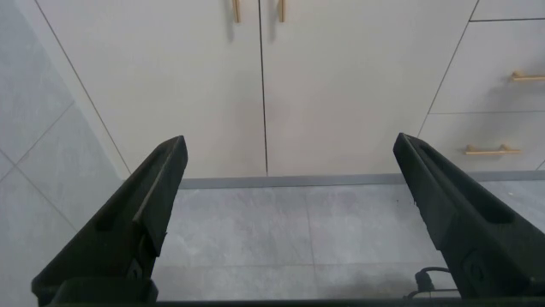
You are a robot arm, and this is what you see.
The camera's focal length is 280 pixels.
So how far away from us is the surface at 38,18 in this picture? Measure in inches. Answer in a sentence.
The depth of the surface at 38,18 is 21.1 inches.
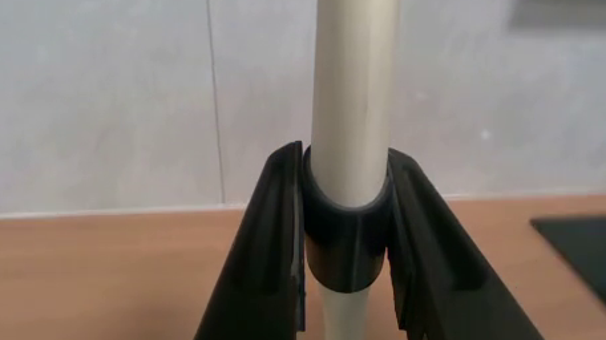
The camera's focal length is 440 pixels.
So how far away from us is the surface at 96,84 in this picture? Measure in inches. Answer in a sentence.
The depth of the surface at 96,84 is 24.0 inches.
